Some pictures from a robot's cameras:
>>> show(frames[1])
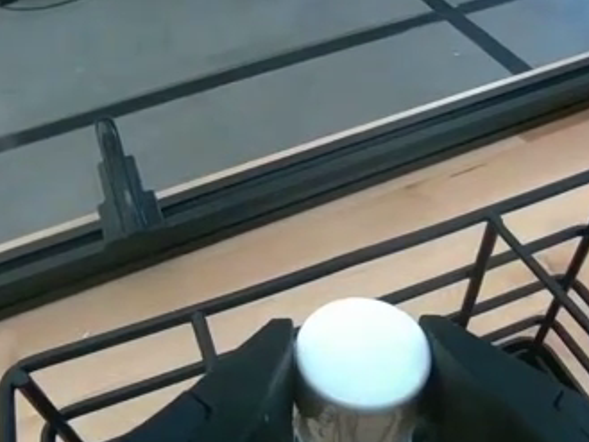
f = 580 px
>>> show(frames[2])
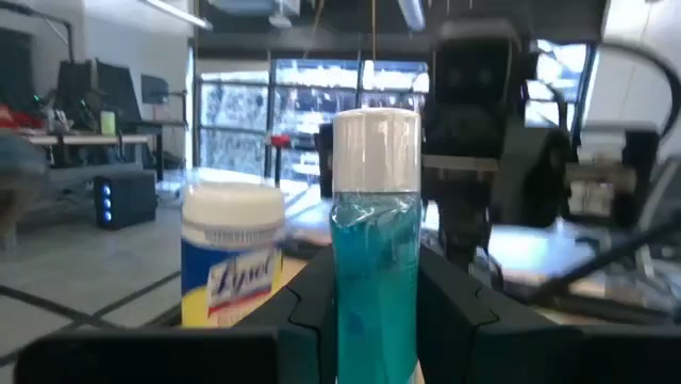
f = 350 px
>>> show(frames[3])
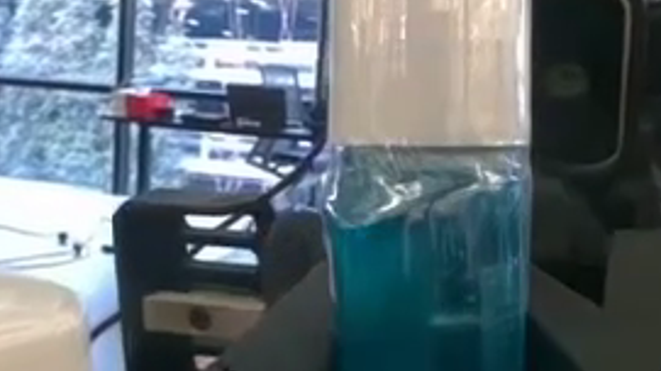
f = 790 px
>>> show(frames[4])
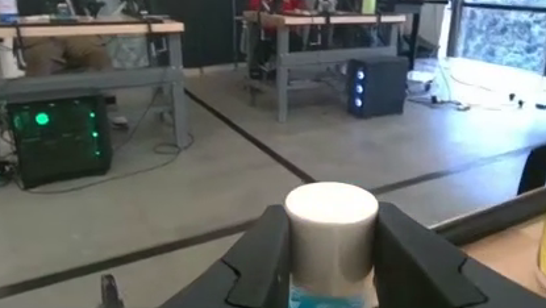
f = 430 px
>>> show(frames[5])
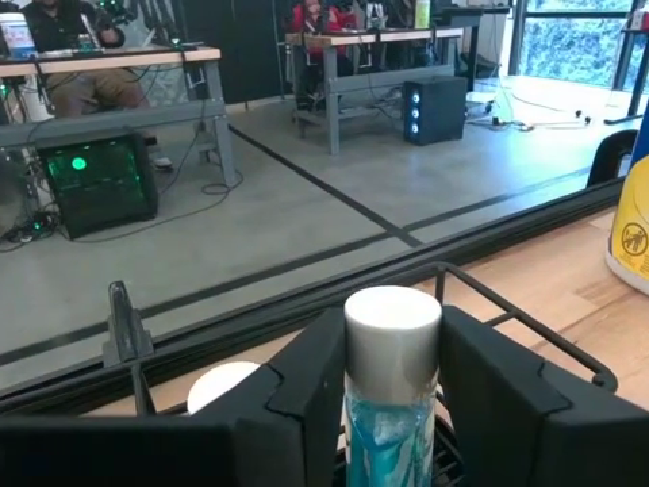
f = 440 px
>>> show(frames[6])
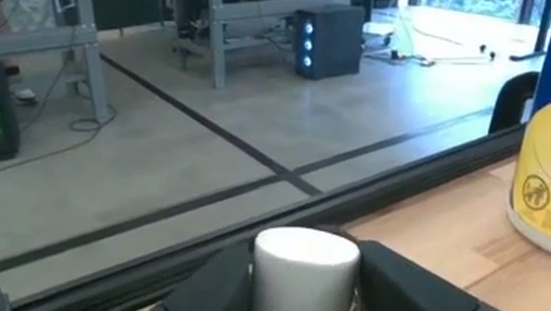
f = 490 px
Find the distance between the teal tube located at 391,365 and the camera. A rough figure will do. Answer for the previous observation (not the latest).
9 cm from the camera.
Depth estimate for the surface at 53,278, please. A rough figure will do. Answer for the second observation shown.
Roughly 230 cm.
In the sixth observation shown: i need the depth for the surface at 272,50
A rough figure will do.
I'd estimate 457 cm.
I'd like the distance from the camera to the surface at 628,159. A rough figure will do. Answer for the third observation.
Somewhere near 17 cm.
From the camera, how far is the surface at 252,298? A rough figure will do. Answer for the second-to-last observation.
I'd say 187 cm.
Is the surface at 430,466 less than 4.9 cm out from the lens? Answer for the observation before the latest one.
no
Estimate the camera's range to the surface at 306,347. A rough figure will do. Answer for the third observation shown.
That's 8 cm.
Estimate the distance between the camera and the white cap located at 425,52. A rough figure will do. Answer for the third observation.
Approximately 8 cm.
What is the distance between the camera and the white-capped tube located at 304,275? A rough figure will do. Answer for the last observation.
Depth: 9 cm.
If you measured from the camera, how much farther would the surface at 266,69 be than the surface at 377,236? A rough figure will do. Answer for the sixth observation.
The surface at 266,69 is 375 cm farther back.
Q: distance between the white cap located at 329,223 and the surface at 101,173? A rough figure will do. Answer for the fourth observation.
It's about 284 cm.
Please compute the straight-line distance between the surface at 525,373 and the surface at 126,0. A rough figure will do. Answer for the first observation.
256 cm
